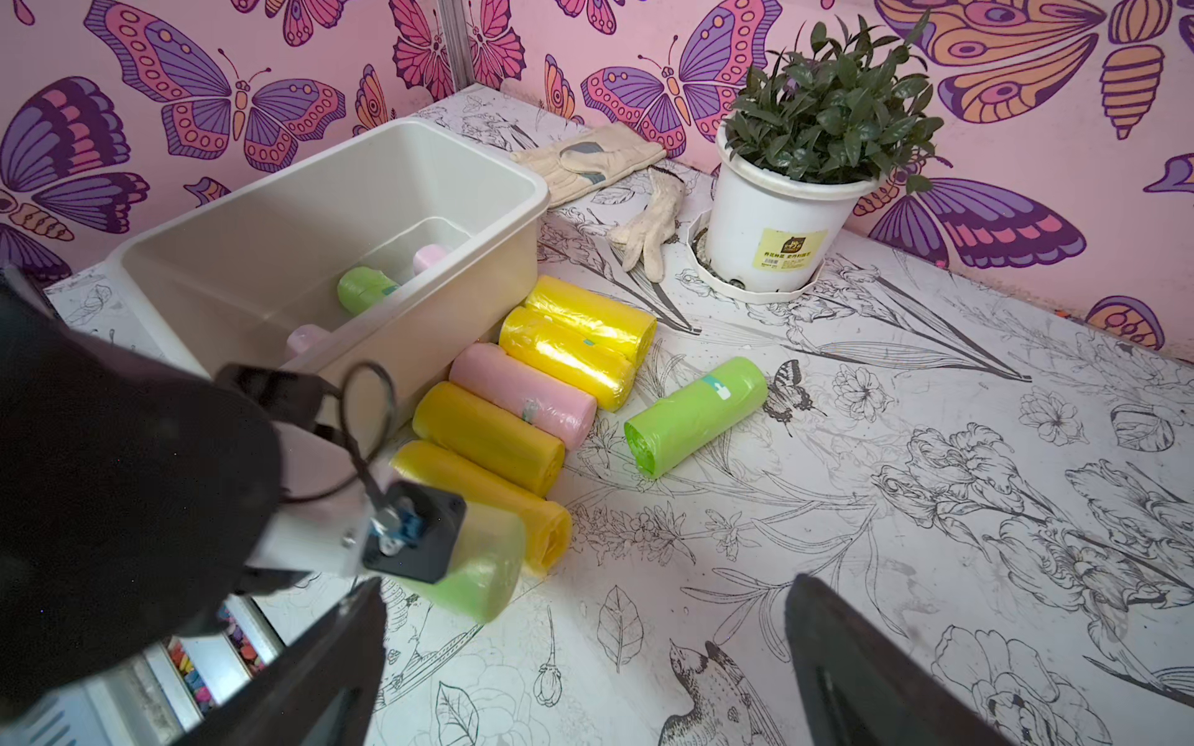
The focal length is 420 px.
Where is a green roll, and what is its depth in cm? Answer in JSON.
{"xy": [715, 402], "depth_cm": 36.1}
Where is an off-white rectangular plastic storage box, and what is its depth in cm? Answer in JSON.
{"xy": [230, 275], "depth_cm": 37.5}
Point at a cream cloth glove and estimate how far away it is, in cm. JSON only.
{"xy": [640, 237], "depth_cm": 51.9}
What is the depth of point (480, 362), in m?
0.382
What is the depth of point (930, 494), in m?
0.362
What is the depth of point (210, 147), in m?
0.612
